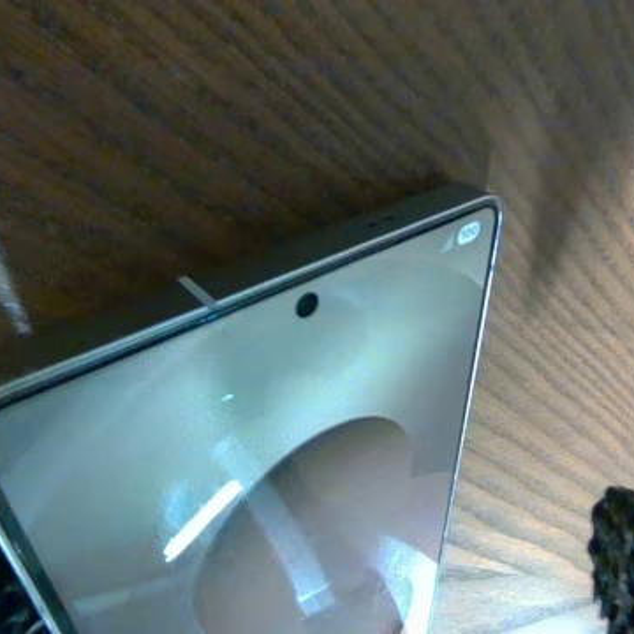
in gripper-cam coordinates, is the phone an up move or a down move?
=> Up
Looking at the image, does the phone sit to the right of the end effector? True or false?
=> False
